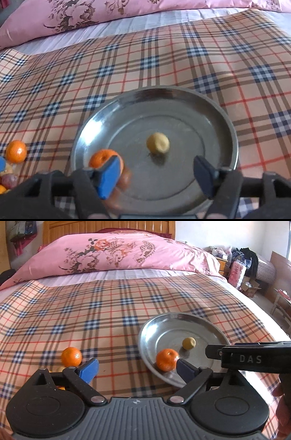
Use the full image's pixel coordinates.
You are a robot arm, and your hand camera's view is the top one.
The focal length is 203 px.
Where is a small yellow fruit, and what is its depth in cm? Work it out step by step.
Pixel: (157, 142)
Opposite edges: (149, 135), (166, 153)
Size in the image = √((166 - 149)² + (153 - 135)²) = 25 px
Real size ≈ 3.1 cm
Distance = focal length · real size / size in the image = 203 · 3.1 / 25 = 25.2 cm
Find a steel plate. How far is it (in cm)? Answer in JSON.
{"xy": [224, 118], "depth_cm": 25.6}
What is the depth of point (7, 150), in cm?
26.6
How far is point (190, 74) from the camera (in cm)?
35.0
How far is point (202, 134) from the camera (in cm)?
27.2
